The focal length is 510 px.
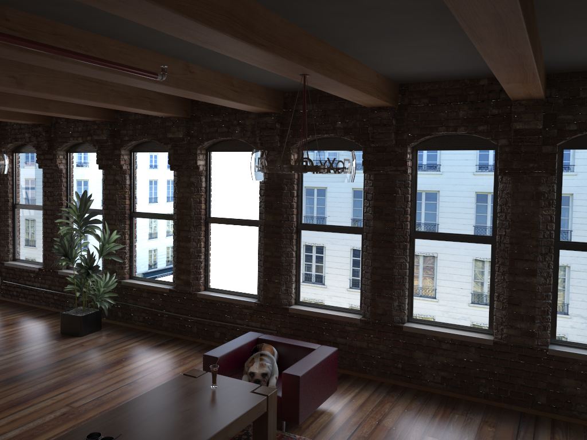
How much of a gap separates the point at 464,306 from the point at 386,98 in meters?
2.42

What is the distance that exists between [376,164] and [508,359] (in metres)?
2.47

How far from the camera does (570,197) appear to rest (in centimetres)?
508

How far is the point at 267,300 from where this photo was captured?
6567 mm

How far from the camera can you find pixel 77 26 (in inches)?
142

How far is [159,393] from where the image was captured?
4154 mm

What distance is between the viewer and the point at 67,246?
7.43 metres

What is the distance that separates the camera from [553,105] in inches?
194

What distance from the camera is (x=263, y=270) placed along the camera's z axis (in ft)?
21.6

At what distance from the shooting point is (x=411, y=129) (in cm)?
558

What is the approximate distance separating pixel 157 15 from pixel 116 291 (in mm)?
6264

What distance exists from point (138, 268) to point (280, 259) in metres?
2.67

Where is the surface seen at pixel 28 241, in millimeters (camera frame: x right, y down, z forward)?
(-4762, 808, 9120)

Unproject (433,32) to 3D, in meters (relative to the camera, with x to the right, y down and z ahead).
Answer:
(1.00, -1.16, 3.61)

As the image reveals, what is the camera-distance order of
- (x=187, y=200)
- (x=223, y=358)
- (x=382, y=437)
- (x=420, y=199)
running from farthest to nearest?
(x=187, y=200), (x=420, y=199), (x=223, y=358), (x=382, y=437)

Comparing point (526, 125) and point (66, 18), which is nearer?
point (66, 18)

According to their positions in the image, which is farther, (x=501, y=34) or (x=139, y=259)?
(x=139, y=259)

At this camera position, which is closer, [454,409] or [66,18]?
[66,18]

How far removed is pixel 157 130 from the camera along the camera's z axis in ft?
24.0

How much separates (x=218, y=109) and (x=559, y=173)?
417cm

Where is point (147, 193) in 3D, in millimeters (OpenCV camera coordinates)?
(-2241, -49, 7769)

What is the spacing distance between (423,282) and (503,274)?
88cm

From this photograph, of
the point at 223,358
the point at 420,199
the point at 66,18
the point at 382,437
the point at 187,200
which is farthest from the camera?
the point at 187,200
